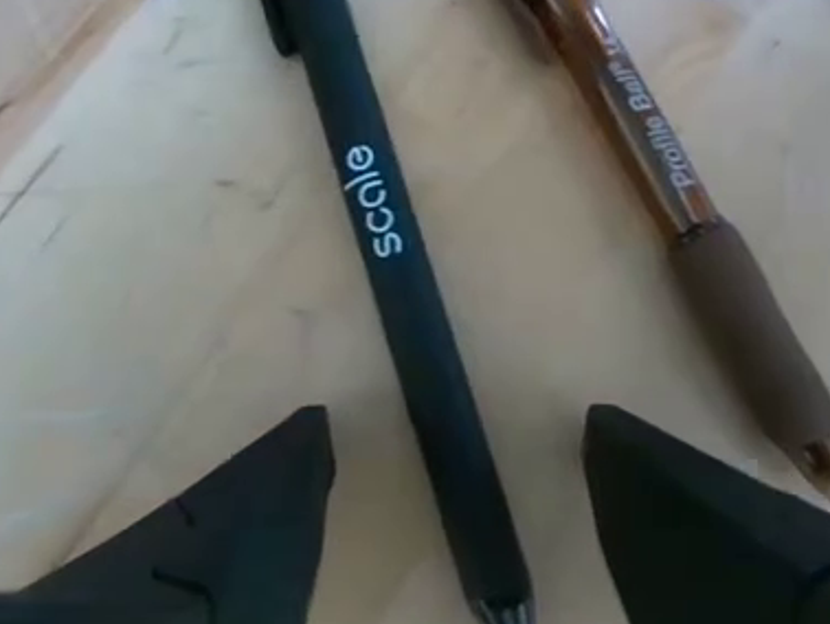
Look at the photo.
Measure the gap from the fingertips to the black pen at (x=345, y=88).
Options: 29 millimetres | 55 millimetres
55 millimetres
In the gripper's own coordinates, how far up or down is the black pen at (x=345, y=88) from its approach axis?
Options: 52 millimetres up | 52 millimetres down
52 millimetres up
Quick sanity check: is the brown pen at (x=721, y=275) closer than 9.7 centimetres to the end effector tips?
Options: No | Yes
Yes
